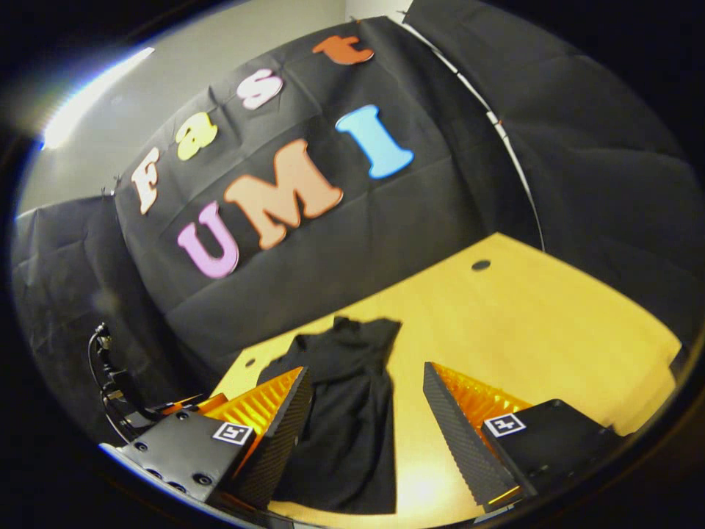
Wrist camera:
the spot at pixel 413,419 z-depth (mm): 277
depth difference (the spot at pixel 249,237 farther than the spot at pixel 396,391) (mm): 516
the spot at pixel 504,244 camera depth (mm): 645
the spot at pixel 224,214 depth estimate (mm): 854
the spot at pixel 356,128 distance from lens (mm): 740
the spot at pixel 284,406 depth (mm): 90
